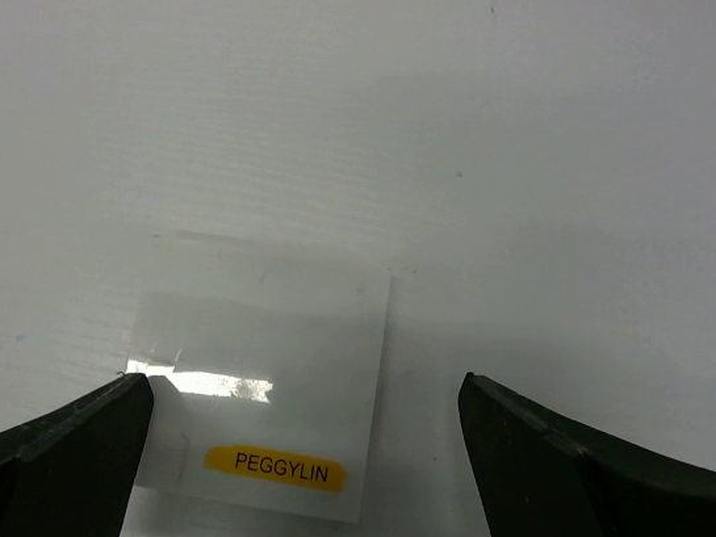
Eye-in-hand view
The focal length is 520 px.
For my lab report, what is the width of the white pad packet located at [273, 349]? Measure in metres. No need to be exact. Approximately 0.08 metres.
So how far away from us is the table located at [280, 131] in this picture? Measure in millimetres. I'd estimate 176 millimetres.
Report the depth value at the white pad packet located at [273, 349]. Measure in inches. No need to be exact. The camera is 6 inches from the white pad packet located at [273, 349].
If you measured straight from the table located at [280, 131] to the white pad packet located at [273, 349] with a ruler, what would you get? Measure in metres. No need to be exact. It's about 0.07 metres.
